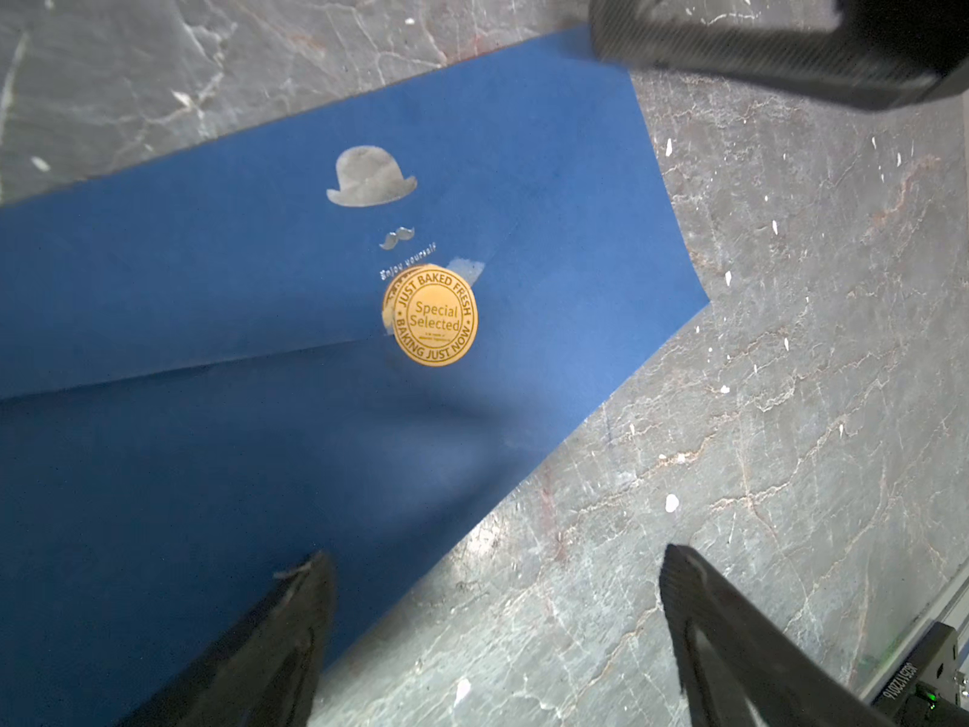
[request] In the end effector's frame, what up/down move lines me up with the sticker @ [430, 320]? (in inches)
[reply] Shift 1.7 inches up.
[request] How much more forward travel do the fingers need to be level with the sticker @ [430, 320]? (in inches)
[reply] Still 1.6 inches.
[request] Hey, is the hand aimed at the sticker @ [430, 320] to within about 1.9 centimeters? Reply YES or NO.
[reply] NO.
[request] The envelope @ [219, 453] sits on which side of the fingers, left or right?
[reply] Easy: left.
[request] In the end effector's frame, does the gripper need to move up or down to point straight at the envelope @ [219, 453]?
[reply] Move up.
